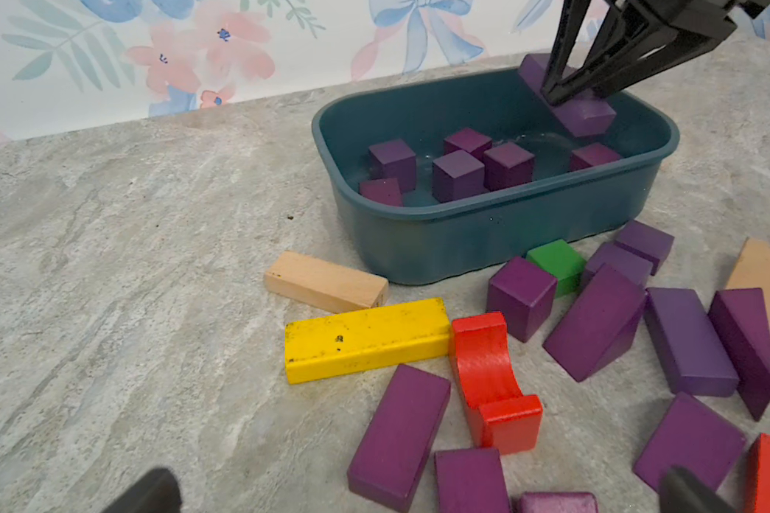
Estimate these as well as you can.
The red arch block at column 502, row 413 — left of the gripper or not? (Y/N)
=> N
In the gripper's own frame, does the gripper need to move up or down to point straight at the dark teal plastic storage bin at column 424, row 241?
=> down
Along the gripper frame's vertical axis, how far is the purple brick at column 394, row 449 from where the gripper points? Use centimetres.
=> down 10.2
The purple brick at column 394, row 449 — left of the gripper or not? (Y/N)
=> Y
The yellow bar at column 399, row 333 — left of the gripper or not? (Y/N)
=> Y
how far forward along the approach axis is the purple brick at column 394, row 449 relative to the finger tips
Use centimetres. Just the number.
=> 8.7
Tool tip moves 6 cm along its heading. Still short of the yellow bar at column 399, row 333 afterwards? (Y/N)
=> Y
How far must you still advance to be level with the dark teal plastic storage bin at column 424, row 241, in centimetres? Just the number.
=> 18.3
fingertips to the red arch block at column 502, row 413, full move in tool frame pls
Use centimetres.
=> right 3.5, down 8.7, forward 9.3
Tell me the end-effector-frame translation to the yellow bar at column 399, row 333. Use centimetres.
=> left 1.2, down 9.2, forward 14.7
